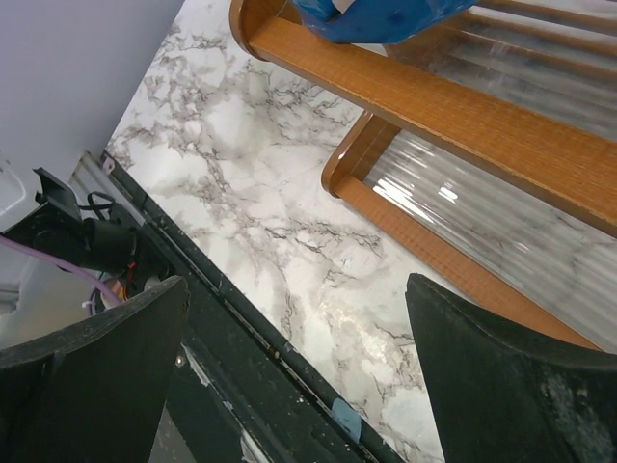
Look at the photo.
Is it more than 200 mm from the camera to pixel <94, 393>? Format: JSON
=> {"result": false}
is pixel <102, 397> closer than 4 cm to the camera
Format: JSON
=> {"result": false}
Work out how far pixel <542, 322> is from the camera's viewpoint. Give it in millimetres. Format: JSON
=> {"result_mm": 208}
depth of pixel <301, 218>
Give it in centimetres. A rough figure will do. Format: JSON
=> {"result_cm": 36}
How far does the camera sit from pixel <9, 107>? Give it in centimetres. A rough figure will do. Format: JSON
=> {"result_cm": 58}
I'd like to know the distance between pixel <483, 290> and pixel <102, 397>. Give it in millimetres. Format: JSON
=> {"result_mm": 209}
